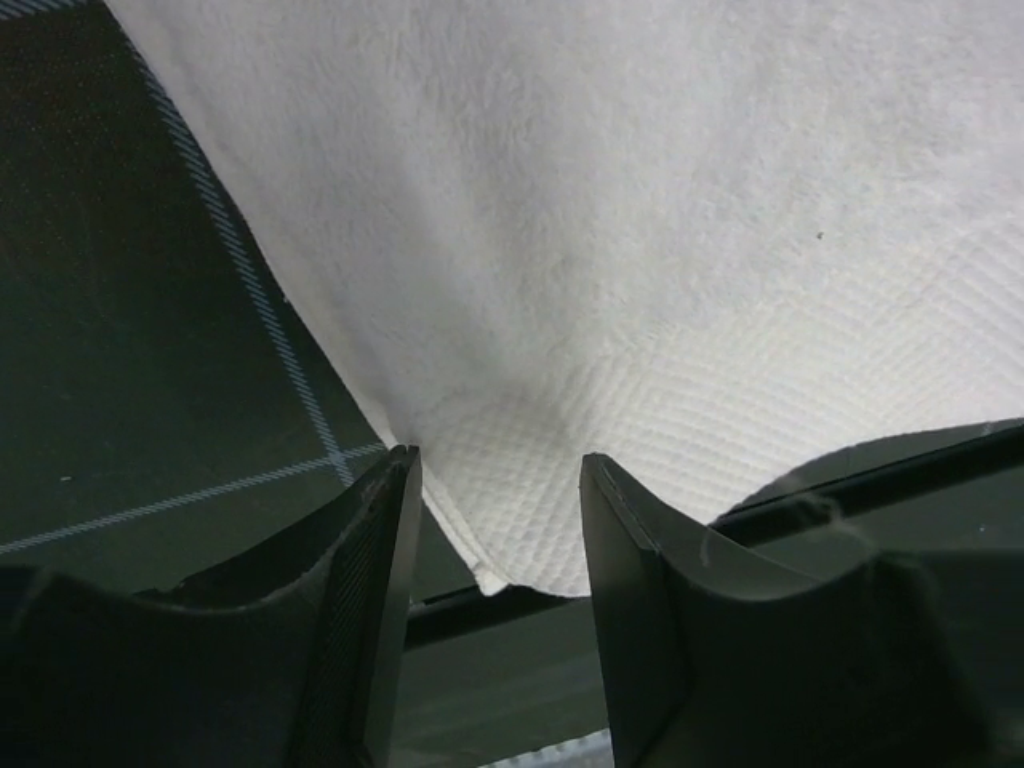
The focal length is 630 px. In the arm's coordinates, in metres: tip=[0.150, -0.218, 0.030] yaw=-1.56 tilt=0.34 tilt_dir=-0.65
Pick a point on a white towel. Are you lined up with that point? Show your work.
White towel: pixel (701, 240)
Spot straight below the gripper: (486, 422)
Offset right in the picture ≈ 0.050 m
Offset up in the picture ≈ 0.047 m
Picture right, in the arm's axes = (cos(yaw), sin(yaw)) = (cos(-1.56), sin(-1.56)) = (0.011, -1.000)
Picture up, in the arm's axes = (-sin(yaw), cos(yaw)) = (1.000, 0.011)
Move = offset right × picture right + offset up × picture up = 0.050 × (0.011, -1.000) + 0.047 × (1.000, 0.011) = (0.048, -0.049) m
New position = tip + move = (0.150, -0.218) + (0.048, -0.049) = (0.198, -0.267) m
Distance to move = √(0.048² + (-0.049)²) = 0.069 m
Lined up (within 0.02 m)? 0.069 ≥ 0.02, so no
